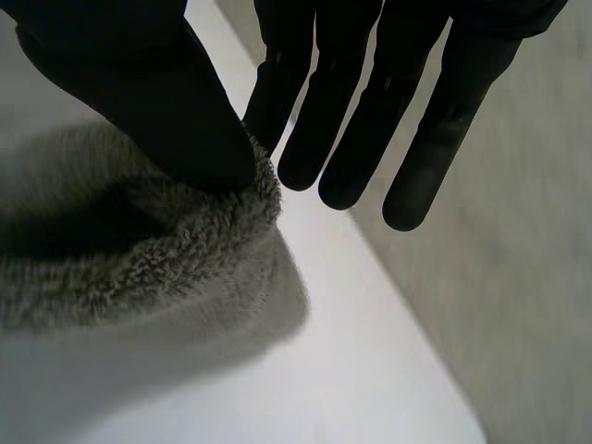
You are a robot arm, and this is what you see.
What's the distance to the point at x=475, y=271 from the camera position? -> That's 56.6 centimeters.
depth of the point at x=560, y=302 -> Roughly 51.9 centimeters from the viewpoint.
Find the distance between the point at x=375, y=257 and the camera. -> It's about 63.4 centimeters away.
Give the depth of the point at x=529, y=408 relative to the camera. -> 54.9 centimeters.
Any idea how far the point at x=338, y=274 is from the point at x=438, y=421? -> The distance is about 23.2 centimeters.
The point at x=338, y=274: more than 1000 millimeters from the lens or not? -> no
